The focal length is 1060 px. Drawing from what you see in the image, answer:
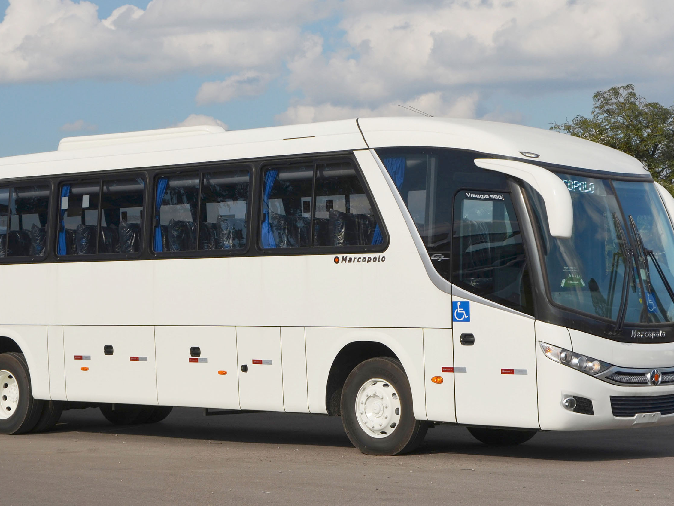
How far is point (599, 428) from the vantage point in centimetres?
995

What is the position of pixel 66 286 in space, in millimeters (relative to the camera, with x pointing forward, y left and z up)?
(13392, 3444, -433)

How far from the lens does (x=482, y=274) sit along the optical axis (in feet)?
33.7

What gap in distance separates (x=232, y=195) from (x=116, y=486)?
4030 millimetres

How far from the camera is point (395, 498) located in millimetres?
8288

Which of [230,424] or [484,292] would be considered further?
[230,424]

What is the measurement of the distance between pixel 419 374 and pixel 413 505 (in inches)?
106

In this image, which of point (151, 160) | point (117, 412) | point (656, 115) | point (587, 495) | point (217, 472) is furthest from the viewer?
point (656, 115)

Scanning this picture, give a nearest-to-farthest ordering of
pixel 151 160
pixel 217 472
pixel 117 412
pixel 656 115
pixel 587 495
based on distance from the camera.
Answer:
pixel 587 495 < pixel 217 472 < pixel 151 160 < pixel 117 412 < pixel 656 115

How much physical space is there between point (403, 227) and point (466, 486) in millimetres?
2851

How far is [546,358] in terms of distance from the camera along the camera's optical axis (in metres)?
9.91

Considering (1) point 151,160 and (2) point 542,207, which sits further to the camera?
(1) point 151,160

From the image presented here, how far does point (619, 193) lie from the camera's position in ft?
35.3

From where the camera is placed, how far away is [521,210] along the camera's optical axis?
1010 centimetres

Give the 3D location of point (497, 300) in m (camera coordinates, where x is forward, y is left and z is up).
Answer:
(10.18, -1.52, -0.45)

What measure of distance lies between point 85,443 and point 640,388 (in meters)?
6.61

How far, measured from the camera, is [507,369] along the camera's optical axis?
10.1m

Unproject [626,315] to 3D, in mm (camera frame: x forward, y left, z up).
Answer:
(10123, -2725, -588)

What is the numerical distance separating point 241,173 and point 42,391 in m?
4.24

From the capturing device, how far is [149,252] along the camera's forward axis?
41.6ft

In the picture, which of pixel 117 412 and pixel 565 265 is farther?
pixel 117 412

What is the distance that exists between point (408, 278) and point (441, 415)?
139 centimetres

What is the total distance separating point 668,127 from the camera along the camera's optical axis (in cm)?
4910
